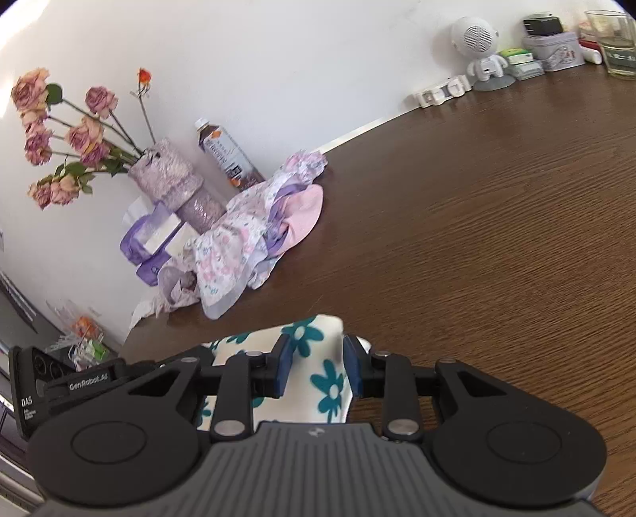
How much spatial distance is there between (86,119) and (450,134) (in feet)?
2.093

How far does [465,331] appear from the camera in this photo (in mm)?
165

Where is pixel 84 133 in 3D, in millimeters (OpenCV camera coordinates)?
(-448, -260, 394)

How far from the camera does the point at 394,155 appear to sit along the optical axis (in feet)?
1.258

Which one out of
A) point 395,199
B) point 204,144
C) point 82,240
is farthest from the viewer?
point 82,240

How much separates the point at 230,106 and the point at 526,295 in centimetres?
59.9

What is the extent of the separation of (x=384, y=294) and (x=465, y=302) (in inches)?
2.64

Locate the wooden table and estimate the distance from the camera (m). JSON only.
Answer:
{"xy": [497, 239], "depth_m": 0.194}

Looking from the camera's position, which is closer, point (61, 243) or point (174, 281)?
point (174, 281)

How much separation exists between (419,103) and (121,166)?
25.17 inches

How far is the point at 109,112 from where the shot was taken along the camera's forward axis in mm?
414

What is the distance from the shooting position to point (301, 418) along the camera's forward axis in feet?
0.410

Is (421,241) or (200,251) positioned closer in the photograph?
(421,241)

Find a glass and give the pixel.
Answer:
(614, 43)

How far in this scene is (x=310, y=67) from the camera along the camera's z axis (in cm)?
46.3

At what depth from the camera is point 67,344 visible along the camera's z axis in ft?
5.025

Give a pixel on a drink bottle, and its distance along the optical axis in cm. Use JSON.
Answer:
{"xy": [226, 152], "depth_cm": 55.1}

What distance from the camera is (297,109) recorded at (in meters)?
0.525

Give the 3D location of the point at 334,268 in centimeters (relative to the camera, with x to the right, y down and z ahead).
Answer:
(1.7, 0.0, 29.0)

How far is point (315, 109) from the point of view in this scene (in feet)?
1.711
